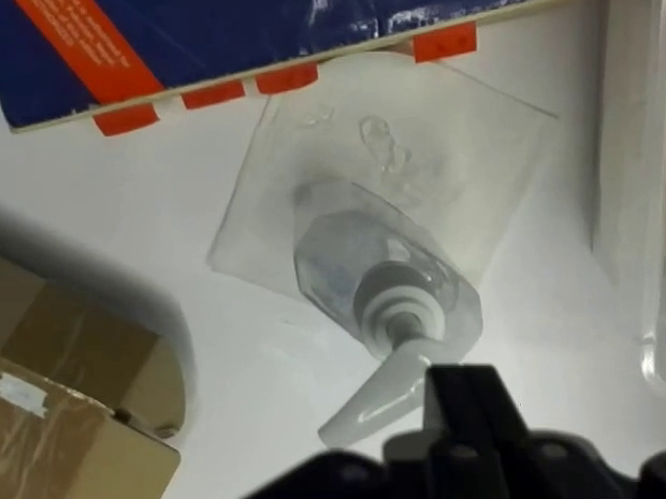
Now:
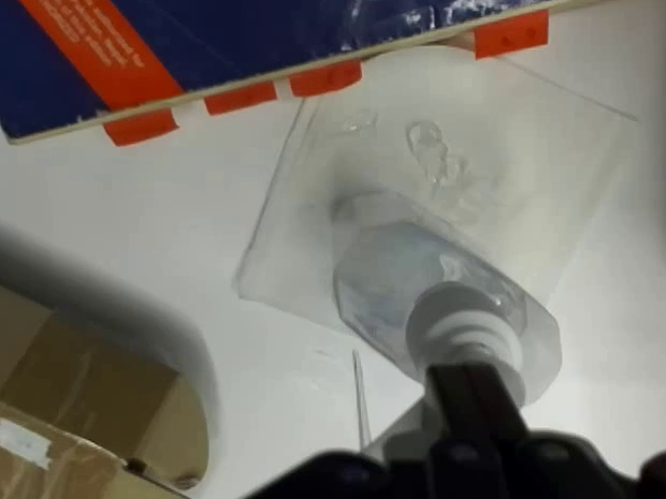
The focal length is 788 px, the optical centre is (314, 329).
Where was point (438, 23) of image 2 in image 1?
[381, 32]
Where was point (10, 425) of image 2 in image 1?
[11, 379]
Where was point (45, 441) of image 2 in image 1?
[42, 393]
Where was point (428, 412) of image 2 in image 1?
on the gripper
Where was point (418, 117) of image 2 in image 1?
[368, 113]
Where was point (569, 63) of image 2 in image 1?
[499, 67]
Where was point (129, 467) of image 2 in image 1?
[116, 416]
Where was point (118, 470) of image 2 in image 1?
[107, 418]
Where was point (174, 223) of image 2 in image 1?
[155, 205]
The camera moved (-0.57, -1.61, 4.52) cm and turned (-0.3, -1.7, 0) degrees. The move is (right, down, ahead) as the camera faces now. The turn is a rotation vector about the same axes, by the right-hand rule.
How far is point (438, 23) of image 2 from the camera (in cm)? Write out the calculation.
Match in image 1: (381, 32)
Lens distortion: small
With the camera's turn undone = (381, 32) rotated by (0.3, 1.7, 0) degrees = (405, 26)
Shift in x = 405 − 438 = -33 px
Pixels from centre = 405 − 314 = 91 px
Depth = (focal length × move right − pixels from centre × move ahead) ÷ shift = (788 × (-0.57) − 91 × 4.52) ÷ (-33) = (-449.16 − 411.32) ÷ (-33) = -860.48 ÷ (-33) = 26.1 cm
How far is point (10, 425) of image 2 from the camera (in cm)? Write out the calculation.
Match in image 1: (11, 379)
Lens distortion: small
With the camera's turn undone = (11, 379) rotated by (0.3, 1.7, 0) degrees = (38, 374)
Shift in y = 374 − 425 = -51 px
Pixels from centre = 374 − 329 = 45 px
Depth = (focal length × move down − pixels from centre × move ahead) ÷ shift = (788 × (-1.61) − 45 × 4.52) ÷ (-51) = (-1268.68 − 203.4) ÷ (-51) = -1472.08 ÷ (-51) = 28.9 cm
